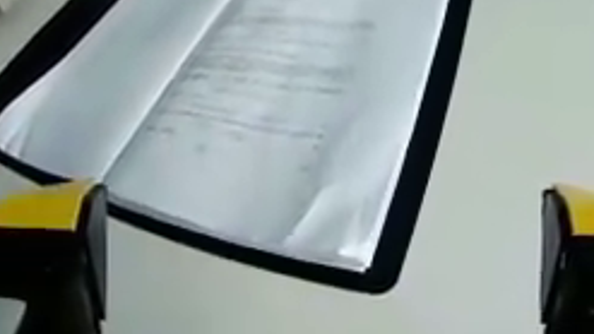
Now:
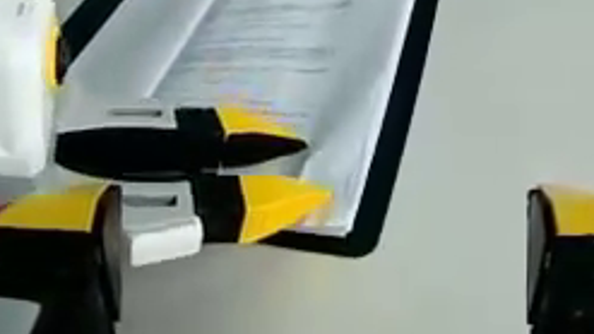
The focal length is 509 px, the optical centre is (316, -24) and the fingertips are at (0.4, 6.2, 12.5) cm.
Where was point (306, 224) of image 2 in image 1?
[321, 254]
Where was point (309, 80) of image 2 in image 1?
[326, 101]
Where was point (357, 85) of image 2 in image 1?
[377, 112]
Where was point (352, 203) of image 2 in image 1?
[370, 237]
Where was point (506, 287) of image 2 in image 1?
[518, 311]
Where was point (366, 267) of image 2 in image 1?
[384, 303]
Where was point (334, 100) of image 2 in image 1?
[352, 126]
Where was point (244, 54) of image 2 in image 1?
[257, 66]
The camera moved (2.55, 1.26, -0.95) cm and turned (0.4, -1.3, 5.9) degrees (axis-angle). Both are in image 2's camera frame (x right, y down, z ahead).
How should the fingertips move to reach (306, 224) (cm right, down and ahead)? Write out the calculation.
Match in image 1: (321, 254)
Lens distortion: too large to triangulate
Depth: about 21.7 cm
Right of the camera: about -0.5 cm
Down from the camera: about 11.6 cm
Offset = (right, down, depth) - fingertips = (-0.5, 11.6, 21.7) - (0.4, 6.2, 12.5) = (-0.9, 5.4, 9.2) cm
Would closing now pinch that exact spot? no
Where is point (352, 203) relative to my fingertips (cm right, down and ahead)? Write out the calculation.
Match in image 1: (370, 237)
Lens distortion: too large to triangulate
Depth: about 21.5 cm
Right of the camera: about 1.6 cm
Down from the camera: about 10.3 cm
Offset = (right, down, depth) - fingertips = (1.6, 10.3, 21.5) - (0.4, 6.2, 12.5) = (1.2, 4.1, 9.0) cm
Would closing now pinch that exact spot? no
